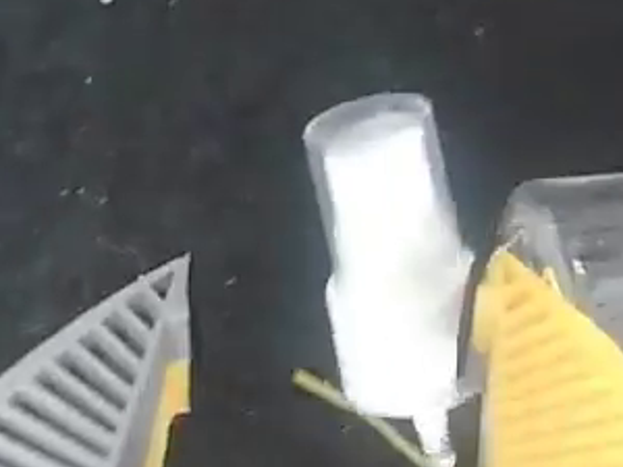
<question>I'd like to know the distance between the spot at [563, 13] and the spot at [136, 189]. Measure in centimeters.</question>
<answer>6.7 centimeters</answer>
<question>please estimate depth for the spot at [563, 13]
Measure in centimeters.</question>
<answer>13.1 centimeters</answer>
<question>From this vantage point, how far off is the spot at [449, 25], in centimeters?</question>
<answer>13.1 centimeters</answer>
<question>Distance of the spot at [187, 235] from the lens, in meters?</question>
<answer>0.145 meters</answer>
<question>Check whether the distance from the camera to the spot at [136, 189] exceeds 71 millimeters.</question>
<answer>Yes</answer>
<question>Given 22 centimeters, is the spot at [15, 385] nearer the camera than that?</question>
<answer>Yes</answer>
